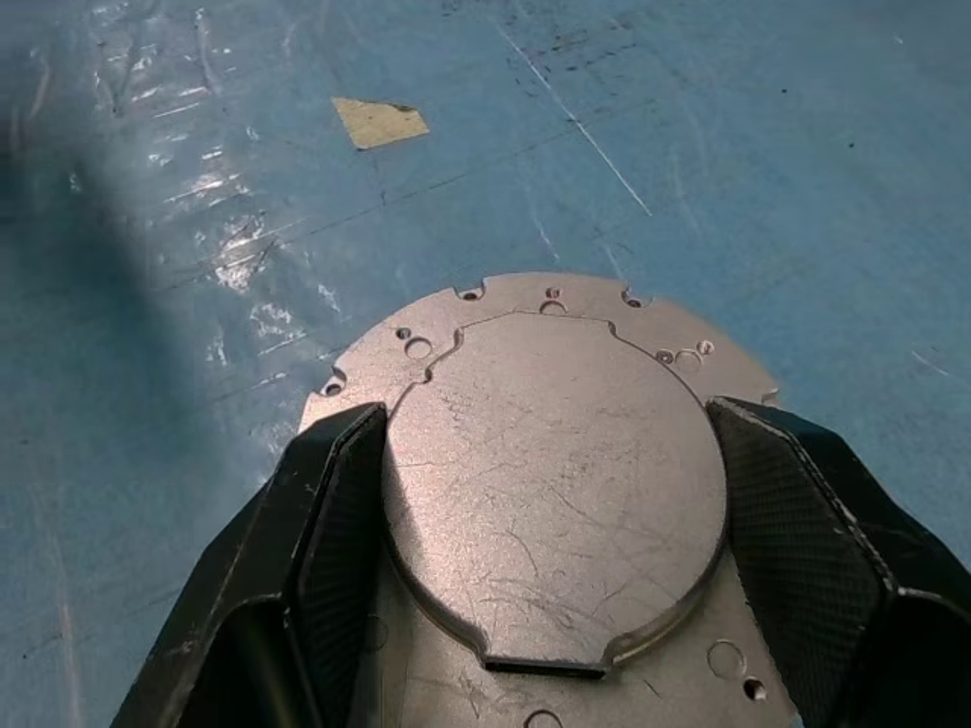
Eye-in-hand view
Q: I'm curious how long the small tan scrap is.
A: about 29mm
